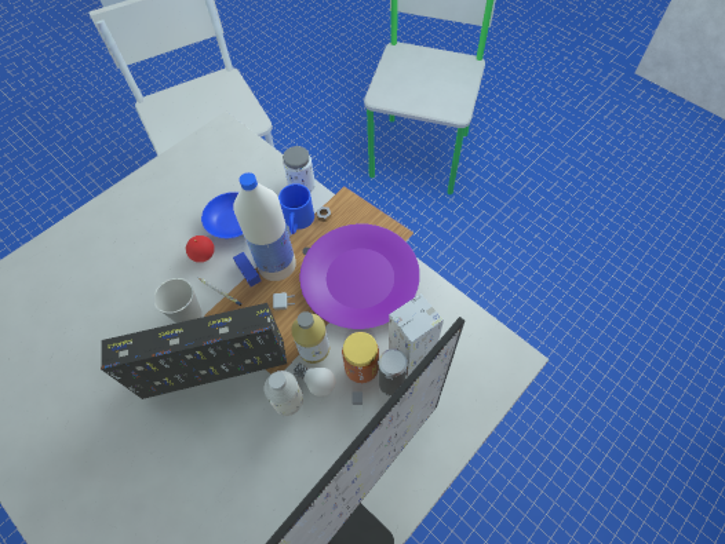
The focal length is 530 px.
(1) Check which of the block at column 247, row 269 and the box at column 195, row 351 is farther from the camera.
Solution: the block
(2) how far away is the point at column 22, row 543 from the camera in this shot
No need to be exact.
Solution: 1.80 m
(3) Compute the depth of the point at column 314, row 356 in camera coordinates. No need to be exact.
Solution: 1.08 m
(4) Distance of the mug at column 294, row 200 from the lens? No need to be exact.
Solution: 1.29 m
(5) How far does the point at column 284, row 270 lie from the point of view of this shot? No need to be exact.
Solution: 1.19 m
